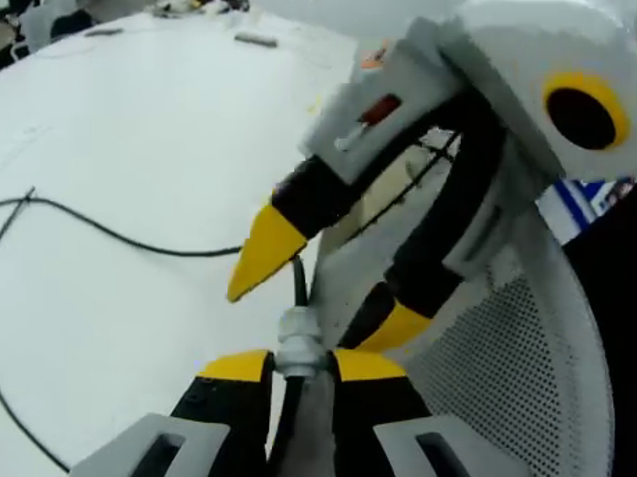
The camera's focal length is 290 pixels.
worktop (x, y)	(128, 106)
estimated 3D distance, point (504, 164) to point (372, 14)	84.7 inches
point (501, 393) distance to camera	6.1 inches
